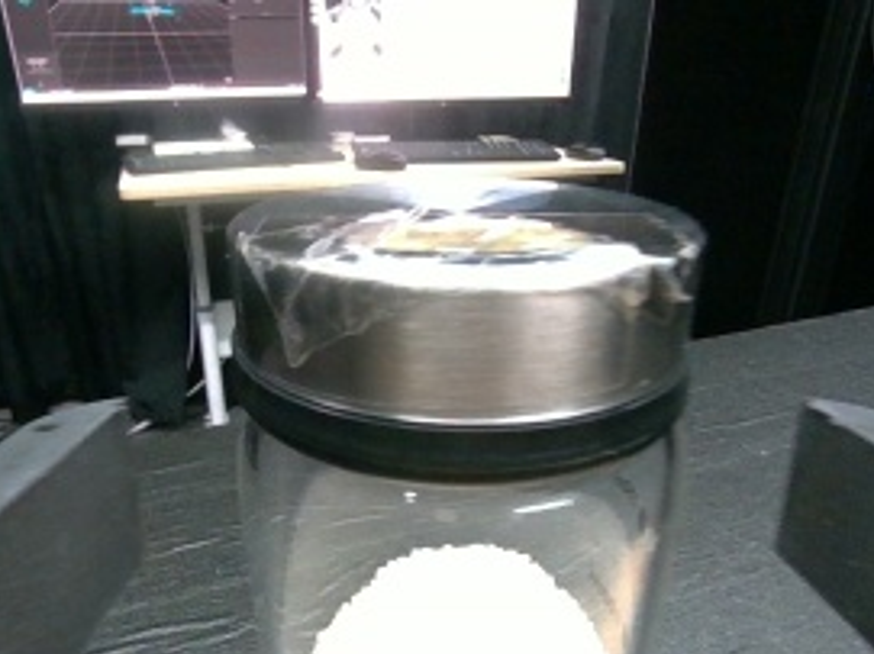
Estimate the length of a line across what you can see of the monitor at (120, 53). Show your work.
Actual span: about 66.7 cm
Opposite edges: (11, 53), (304, 53)
Span in pixels = 304 - 11 = 293 px
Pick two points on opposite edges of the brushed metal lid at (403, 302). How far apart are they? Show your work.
Actual span: about 4.8 cm
Opposite edges: (237, 302), (691, 302)
Span in pixels = 691 - 237 = 454 px
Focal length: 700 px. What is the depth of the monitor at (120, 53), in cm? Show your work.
Distance from the camera = focal length * actual span / span in pixels = 700 * 66.7 / 293 = 159.4 cm
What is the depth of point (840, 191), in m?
1.159
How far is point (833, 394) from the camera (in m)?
0.281
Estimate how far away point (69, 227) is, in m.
1.881
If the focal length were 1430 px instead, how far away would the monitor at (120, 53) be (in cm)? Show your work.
Distance from the camera = focal length * actual span / span in pixels = 1430 * 66.7 / 293 = 325.5 cm
